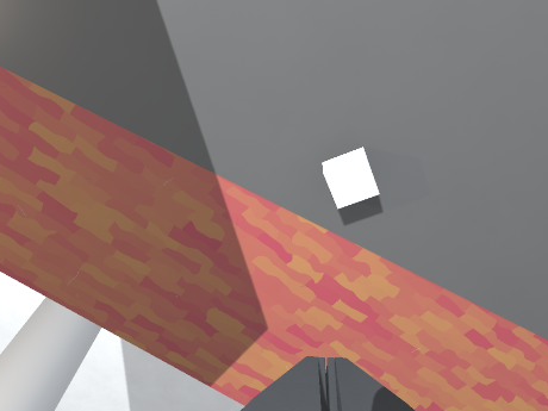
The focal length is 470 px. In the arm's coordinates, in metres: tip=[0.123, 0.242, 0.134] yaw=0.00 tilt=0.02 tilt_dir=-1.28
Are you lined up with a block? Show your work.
Block: pixel (350, 178)
Spot straight below the gripper: (314, 154)
Offset right in the picture: about 0.025 m
Offset up in the picture: about -0.008 m
Picture right, in the arm's axes = (cos(yaw), sin(yaw)) = (cos(0.00), sin(0.00)) = (1.000, 0.000)
Picture up, in the arm's axes = (-sin(yaw), cos(yaw)) = (0.000, 1.000)
Move = offset right * picture right + offset up * picture up = 0.025 * (1.000, 0.000) + (-0.008) * (0.000, 1.000) = (0.025, -0.008) m
Goal = tip + move = (0.123, 0.242) + (0.025, -0.008) = (0.148, 0.234) m
Distance to move = sqrt(0.025^2 + (-0.008)^2) = 0.026 m
Lined up (within 0.02 m)? 0.026 >= 0.02, so no
